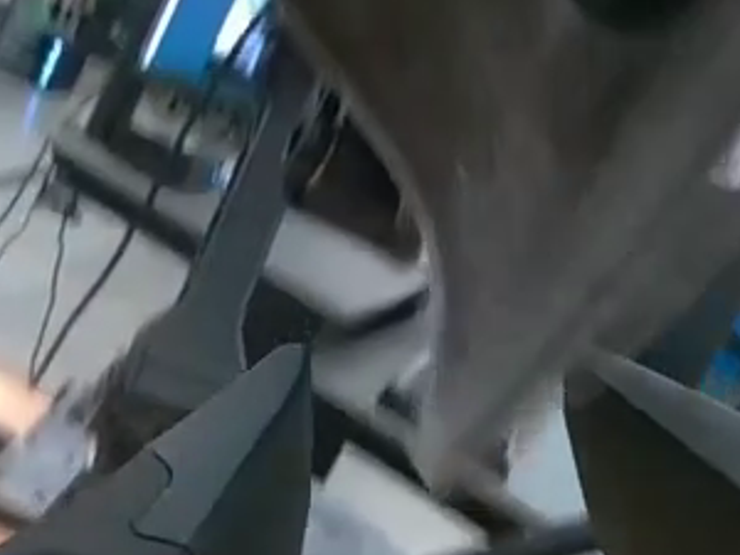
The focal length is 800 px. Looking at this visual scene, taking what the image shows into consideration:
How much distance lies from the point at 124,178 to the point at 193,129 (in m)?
0.102

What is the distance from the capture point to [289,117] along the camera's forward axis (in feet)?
1.776

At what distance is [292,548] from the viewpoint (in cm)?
9.3

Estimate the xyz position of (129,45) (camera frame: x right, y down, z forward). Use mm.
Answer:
(-285, -275, 925)

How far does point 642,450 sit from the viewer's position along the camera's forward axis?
8.4cm

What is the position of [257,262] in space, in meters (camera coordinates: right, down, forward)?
(-0.078, -0.011, 0.552)

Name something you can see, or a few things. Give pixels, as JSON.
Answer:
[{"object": "hat", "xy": [487, 346]}]

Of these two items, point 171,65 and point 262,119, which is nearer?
point 262,119

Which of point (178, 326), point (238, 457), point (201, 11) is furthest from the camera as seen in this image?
point (201, 11)

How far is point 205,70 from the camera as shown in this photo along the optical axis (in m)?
0.917

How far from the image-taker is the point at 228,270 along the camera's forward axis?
0.548m

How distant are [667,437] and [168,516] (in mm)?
47

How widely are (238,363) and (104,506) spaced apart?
481 millimetres

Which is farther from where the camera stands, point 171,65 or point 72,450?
point 171,65

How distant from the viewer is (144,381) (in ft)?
1.685

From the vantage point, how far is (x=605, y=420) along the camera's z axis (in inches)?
3.69

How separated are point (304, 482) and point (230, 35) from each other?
0.876 metres

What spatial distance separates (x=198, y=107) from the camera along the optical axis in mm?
926
